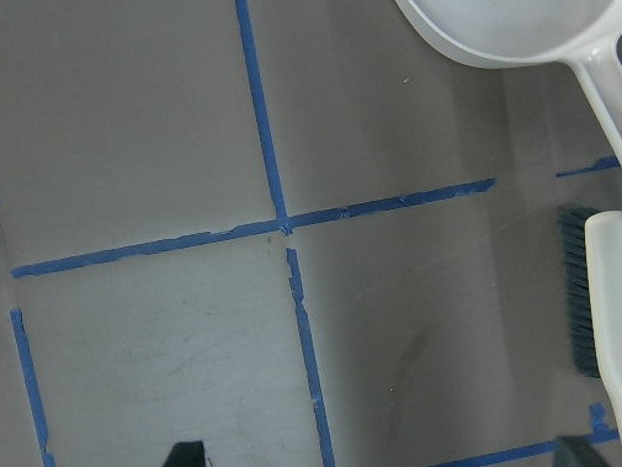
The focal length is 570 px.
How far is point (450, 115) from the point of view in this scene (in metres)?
0.483

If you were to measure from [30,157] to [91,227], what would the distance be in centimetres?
7.7

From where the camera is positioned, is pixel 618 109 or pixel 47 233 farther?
pixel 47 233

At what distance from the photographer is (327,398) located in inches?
19.49

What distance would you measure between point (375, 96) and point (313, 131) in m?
0.059

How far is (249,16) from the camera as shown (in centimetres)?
48.2

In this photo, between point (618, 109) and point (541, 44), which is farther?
point (541, 44)

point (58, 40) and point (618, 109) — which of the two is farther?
point (58, 40)

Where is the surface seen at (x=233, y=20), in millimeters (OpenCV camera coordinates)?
(-64, -177, 482)

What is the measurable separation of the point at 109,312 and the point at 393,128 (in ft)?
0.948

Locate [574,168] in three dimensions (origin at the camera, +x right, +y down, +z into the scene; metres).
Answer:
(0.226, -0.056, 0.484)

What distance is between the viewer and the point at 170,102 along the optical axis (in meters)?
0.486

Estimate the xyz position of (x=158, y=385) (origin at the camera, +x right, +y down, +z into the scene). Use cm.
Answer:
(-13.2, 13.1, 49.6)

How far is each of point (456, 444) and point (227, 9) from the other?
0.421 meters

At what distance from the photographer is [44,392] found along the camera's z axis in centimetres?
49.8

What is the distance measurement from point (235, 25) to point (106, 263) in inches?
8.97

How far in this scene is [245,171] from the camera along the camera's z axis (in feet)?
1.600

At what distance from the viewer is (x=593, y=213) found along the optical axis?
48.5cm

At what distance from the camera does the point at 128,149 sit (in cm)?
48.8

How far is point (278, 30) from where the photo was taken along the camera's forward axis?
0.482m

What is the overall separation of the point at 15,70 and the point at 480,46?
0.388 metres
